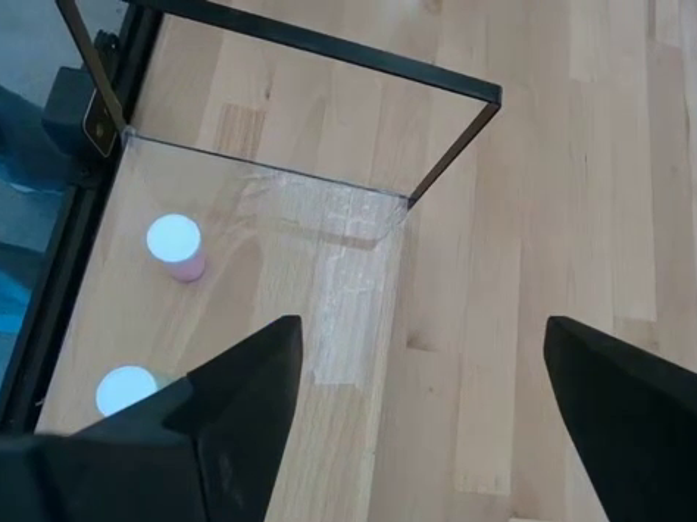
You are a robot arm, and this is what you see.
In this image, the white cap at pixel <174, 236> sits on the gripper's left.
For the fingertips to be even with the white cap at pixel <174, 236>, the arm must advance 14 cm.
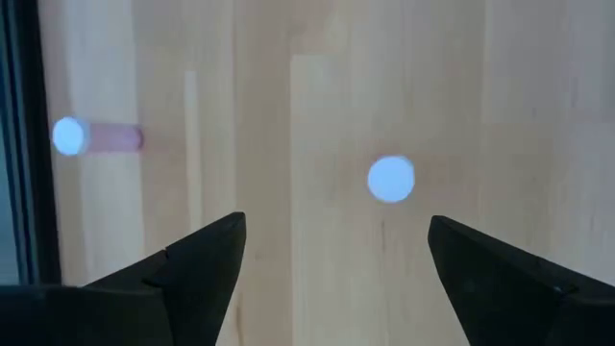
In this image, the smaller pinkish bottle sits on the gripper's left.
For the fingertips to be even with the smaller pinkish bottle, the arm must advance 12 cm.
